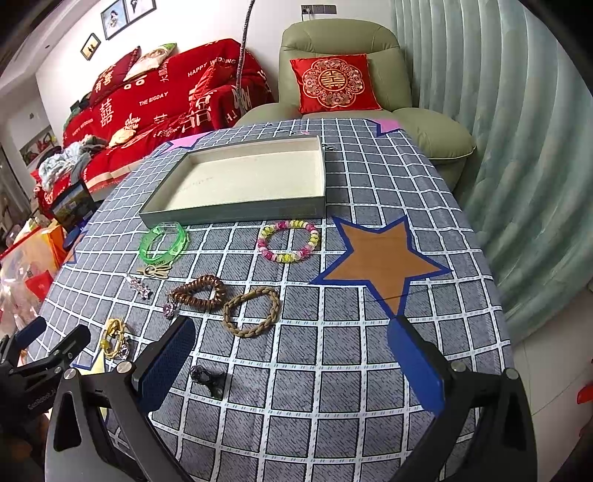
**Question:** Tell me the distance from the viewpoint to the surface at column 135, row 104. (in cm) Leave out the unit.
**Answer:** 128.2

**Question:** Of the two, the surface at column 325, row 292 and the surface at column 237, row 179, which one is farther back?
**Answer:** surface at column 237, row 179

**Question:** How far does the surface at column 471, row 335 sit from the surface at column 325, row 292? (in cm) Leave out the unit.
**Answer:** 16.8

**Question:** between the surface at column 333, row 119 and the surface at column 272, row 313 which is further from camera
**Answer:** surface at column 333, row 119

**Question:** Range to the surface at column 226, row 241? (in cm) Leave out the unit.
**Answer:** 28.8

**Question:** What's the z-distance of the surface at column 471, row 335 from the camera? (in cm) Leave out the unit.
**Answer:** 16.9

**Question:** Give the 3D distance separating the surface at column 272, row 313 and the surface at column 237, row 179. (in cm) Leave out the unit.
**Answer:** 26.3

